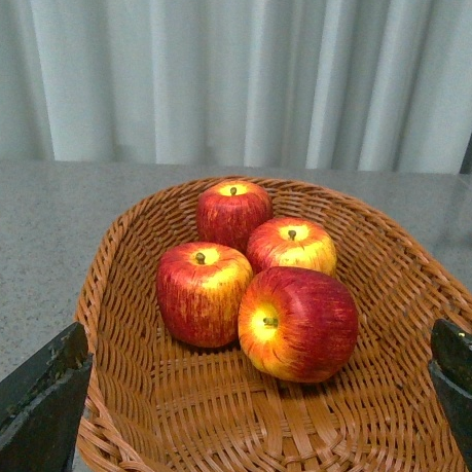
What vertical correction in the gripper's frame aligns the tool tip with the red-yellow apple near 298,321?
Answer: down 3.1 inches
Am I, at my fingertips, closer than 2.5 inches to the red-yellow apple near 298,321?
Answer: no
